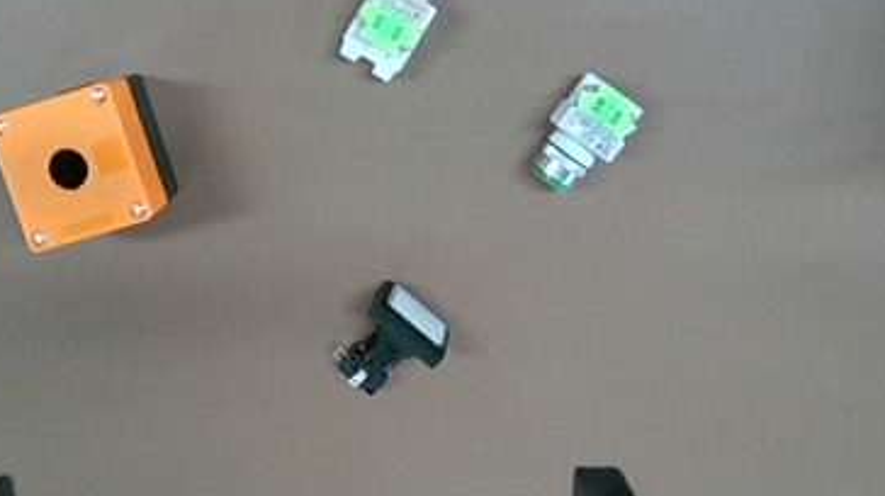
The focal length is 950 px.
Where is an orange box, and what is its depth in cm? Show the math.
Pixel: (79, 151)
Edges: (9, 187), (162, 139)
Apparent span = √((162 - 9)² + (187 - 139)²) = 160 px
Actual span ≈ 8.5 cm
Distance from the camera = focal length × actual span / apparent span = 950 × 8.5 / 160 = 50.5 cm
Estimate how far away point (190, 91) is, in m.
0.550
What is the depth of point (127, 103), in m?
0.506
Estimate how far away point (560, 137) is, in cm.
52.2
